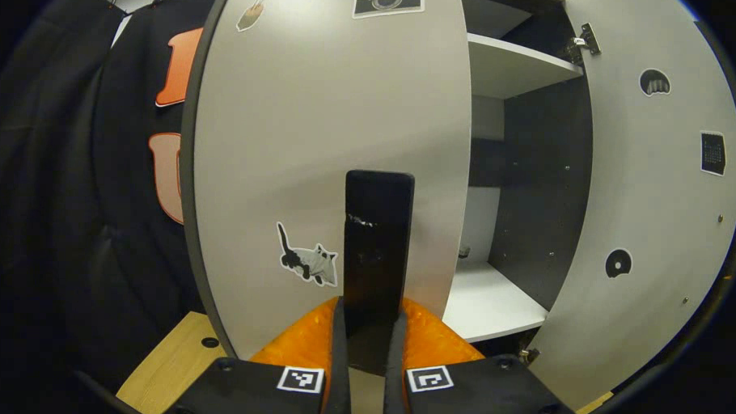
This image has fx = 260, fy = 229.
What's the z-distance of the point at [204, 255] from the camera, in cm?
In camera coordinates, the point at [204, 255] has a depth of 24.7 centimeters.
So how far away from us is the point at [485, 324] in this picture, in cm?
From where the picture was taken, the point at [485, 324] is about 34.8 centimeters away.
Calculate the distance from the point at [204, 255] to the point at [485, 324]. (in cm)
Measured point to point, the point at [204, 255] and the point at [485, 324] are 41.5 centimeters apart.
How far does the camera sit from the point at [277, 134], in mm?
The point at [277, 134] lies at roughly 211 millimeters from the camera.
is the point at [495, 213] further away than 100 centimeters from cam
Nope
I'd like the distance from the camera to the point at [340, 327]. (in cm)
The camera sees the point at [340, 327] at a depth of 10.9 centimeters.
